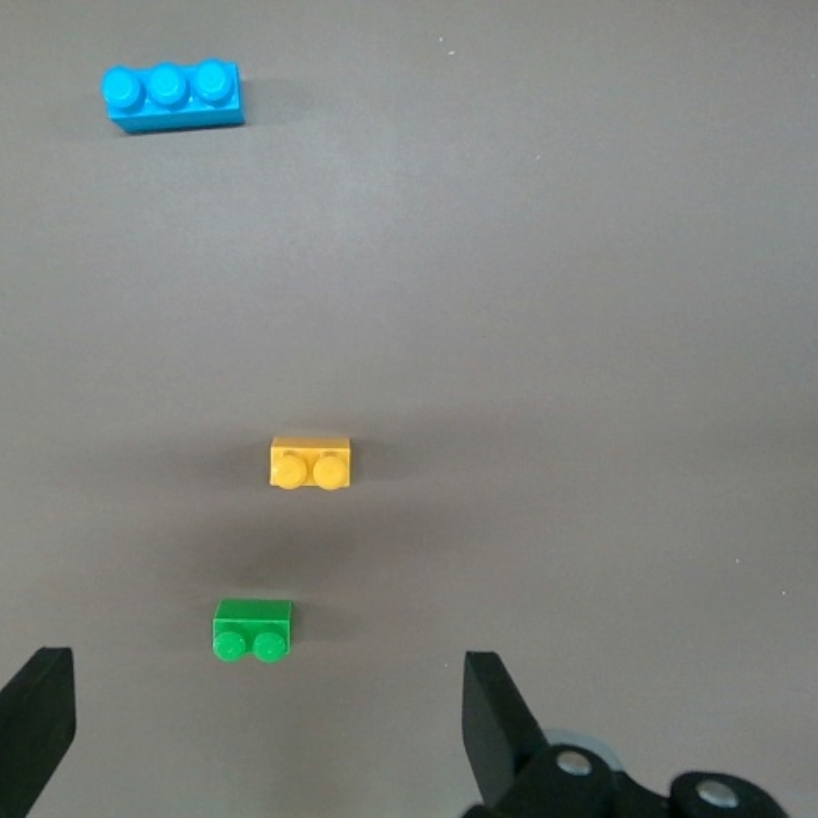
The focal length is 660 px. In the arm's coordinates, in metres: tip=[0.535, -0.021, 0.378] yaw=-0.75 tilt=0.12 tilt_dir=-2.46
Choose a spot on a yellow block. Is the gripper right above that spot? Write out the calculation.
Yellow block: pixel (312, 464)
Spot straight below the gripper: (308, 395)
Offset right in the picture ~ 0.003 m
Offset up in the picture ~ -0.047 m
Picture right, in the arm's axes = (cos(yaw), sin(yaw)) = (cos(-0.75), sin(-0.75)) = (0.732, -0.682)
Picture up, in the arm's axes = (-sin(yaw), cos(yaw)) = (0.682, 0.732)
Move = offset right * picture right + offset up * picture up = 0.003 * (0.732, -0.682) + (-0.047) * (0.682, 0.732) = (-0.030, -0.036) m
New position = tip + move = (0.535, -0.021) + (-0.030, -0.036) = (0.505, -0.057) m
Distance to move = sqrt((-0.030)**2 + (-0.036)**2) = 0.047 m
Lined up (within 0.02 m)? 0.047 >= 0.02, so no
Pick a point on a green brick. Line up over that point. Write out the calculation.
Green brick: pixel (251, 633)
Spot straight below the gripper: (308, 395)
Offset right in the picture ~ -0.050 m
Offset up in the picture ~ -0.187 m
Picture right, in the arm's axes = (cos(yaw), sin(yaw)) = (cos(-0.75), sin(-0.75)) = (0.732, -0.682)
Picture up, in the arm's axes = (-sin(yaw), cos(yaw)) = (0.682, 0.732)
Move = offset right * picture right + offset up * picture up = -0.050 * (0.732, -0.682) + (-0.187) * (0.682, 0.732) = (-0.164, -0.103) m
New position = tip + move = (0.535, -0.021) + (-0.164, -0.103) = (0.371, -0.124) m
Distance to move = sqrt((-0.164)**2 + (-0.103)**2) = 0.194 m
Already lined up (within 0.02 m)? 0.194 >= 0.02, so no
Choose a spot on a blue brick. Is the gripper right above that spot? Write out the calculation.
Blue brick: pixel (174, 92)
Spot straight below the gripper: (308, 395)
Offset right in the picture ~ -0.086 m
Offset up in the picture ~ 0.221 m
Picture right, in the arm's axes = (cos(yaw), sin(yaw)) = (cos(-0.75), sin(-0.75)) = (0.732, -0.682)
Picture up, in the arm's axes = (-sin(yaw), cos(yaw)) = (0.682, 0.732)
Move = offset right * picture right + offset up * picture up = -0.086 * (0.732, -0.682) + 0.221 * (0.682, 0.732) = (0.088, 0.220) m
New position = tip + move = (0.535, -0.021) + (0.088, 0.220) = (0.623, 0.199) m
Distance to move = sqrt(0.088**2 + 0.220**2) = 0.237 m
Lined up (within 0.02 m)? 0.237 >= 0.02, so no
